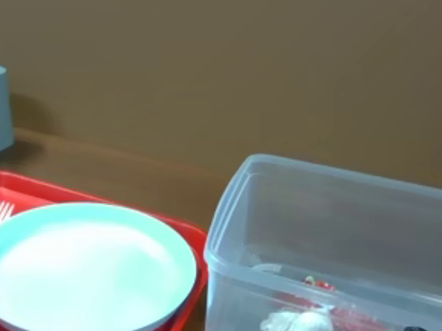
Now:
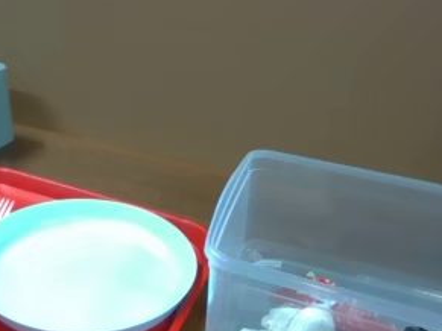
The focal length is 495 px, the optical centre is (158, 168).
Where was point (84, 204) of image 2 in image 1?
[84, 208]
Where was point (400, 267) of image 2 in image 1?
[399, 272]
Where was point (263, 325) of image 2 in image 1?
[262, 329]
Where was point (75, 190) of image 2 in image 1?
[74, 194]
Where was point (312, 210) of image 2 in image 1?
[311, 214]
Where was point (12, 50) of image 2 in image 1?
[13, 54]
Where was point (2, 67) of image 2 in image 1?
[2, 71]
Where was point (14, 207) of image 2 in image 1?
[14, 210]
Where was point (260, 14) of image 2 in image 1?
[260, 19]
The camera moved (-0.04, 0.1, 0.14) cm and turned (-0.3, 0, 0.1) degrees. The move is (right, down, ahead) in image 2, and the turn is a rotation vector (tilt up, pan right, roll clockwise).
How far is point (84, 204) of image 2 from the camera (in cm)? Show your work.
Match in image 1: (84, 208)
Lens distortion: small
Without the rotation = (84, 208) rotated by (0.3, 0, -0.1) degrees = (84, 206)
Disparity in y = 206 - 204 = 2 px, too small to triangulate
Depth by eye: about 48.3 cm
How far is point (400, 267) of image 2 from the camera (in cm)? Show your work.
Match in image 1: (399, 272)
Lens distortion: small
Without the rotation = (399, 272) rotated by (0.3, 0, -0.1) degrees = (399, 269)
Disparity in y = 269 - 267 = 2 px, too small to triangulate
Depth by eye: about 41.9 cm
